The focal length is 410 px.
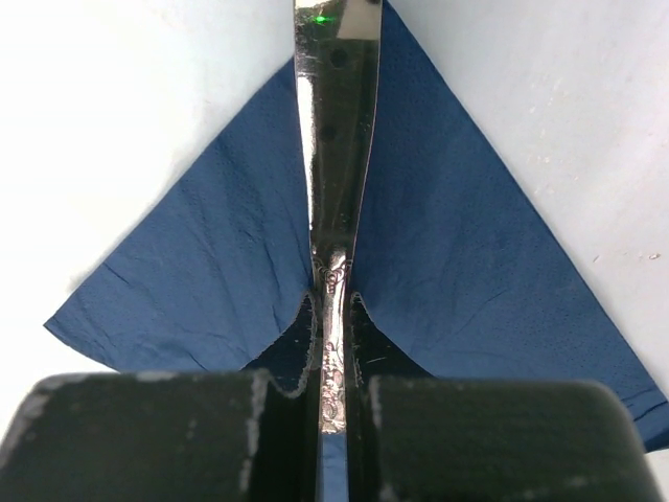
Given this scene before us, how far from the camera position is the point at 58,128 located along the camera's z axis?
0.15 metres

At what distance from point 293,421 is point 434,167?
95 mm

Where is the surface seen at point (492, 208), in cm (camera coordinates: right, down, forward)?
(4.8, -1.4, 12.6)

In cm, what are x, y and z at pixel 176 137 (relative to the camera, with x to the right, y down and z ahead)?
(-5.5, -3.9, 13.8)

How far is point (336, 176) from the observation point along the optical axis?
112mm

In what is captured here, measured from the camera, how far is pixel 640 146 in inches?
4.34

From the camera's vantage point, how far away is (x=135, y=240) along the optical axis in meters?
0.16

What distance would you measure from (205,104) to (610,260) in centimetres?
13.9

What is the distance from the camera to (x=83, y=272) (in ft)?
0.60

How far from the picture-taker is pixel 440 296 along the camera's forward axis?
14.6 centimetres

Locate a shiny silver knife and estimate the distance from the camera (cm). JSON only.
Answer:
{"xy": [336, 126], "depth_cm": 10.5}

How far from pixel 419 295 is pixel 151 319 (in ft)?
0.40

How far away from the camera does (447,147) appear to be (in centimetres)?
12.0

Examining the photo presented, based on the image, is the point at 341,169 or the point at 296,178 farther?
the point at 296,178

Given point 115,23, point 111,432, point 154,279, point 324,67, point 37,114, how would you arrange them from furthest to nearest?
point 154,279
point 37,114
point 115,23
point 324,67
point 111,432

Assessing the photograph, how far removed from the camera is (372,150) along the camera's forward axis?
0.406ft

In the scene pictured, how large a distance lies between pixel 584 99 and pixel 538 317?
73 mm
